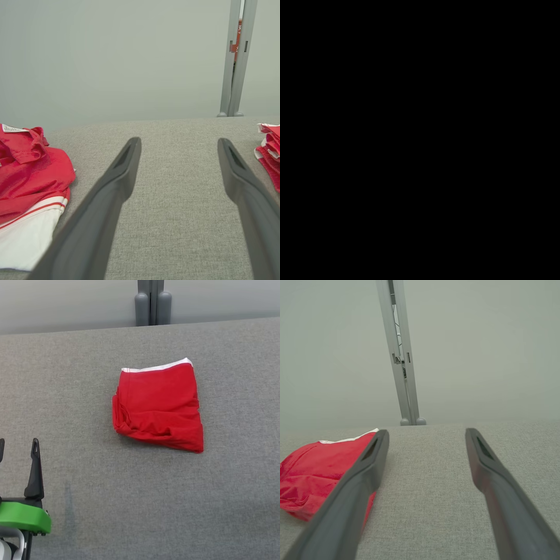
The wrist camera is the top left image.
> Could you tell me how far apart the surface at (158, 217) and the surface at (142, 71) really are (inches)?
21.6 in.
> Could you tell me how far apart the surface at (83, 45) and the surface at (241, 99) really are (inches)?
23.1 in.
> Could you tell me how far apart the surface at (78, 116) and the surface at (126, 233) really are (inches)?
25.6 in.
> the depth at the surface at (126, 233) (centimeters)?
21.5 cm.
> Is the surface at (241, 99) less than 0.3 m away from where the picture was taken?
No.
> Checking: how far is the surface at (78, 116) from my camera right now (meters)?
0.794 m.
